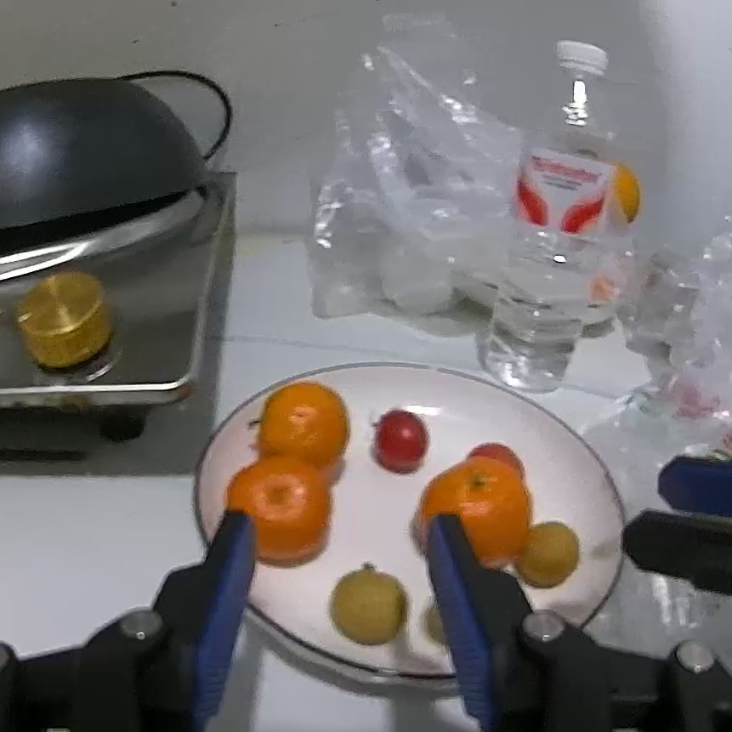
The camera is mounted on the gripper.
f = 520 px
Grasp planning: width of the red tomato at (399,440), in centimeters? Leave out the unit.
2.5
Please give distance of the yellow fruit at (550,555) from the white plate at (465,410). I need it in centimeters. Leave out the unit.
10.3
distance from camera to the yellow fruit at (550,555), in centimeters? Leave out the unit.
17.7
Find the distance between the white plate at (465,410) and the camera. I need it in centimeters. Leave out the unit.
26.4
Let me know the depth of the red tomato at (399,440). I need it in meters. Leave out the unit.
0.232
